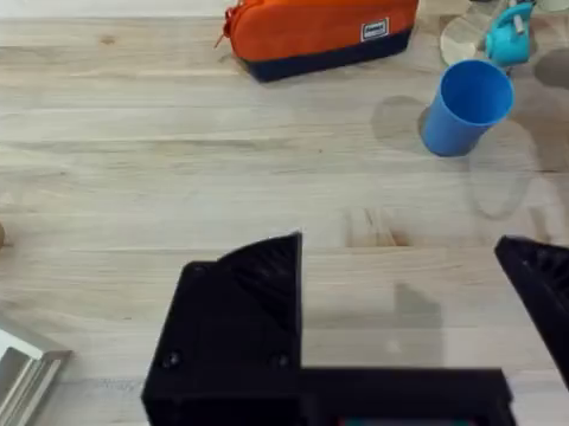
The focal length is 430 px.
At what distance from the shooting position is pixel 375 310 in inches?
18.69

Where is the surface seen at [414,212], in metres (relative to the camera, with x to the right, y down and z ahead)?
(0.154, -0.001, 0.505)

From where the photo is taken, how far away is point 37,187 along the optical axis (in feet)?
1.763

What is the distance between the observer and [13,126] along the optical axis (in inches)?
22.23

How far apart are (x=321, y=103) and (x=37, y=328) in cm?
42.2

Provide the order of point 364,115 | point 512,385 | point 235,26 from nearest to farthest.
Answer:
1. point 512,385
2. point 235,26
3. point 364,115

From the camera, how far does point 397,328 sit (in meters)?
0.468

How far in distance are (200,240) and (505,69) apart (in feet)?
1.365

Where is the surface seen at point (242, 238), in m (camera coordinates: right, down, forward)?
(-0.049, 0.030, 0.505)

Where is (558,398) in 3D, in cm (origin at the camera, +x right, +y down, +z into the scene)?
(29.0, 19.6, 44.1)

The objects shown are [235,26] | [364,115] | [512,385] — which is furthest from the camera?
[364,115]

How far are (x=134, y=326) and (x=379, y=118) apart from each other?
380mm

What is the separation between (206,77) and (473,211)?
0.375m

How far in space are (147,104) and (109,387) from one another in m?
0.339

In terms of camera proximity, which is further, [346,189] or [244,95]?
[244,95]

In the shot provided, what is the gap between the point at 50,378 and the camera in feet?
1.510

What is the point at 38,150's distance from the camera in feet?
1.810

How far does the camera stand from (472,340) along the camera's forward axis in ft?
1.514

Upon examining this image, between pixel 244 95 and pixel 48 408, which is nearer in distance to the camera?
pixel 48 408

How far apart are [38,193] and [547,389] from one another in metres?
0.619

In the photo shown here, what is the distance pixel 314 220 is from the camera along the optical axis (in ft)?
1.664

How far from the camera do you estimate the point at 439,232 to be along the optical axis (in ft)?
1.630

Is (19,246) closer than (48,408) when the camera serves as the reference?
No
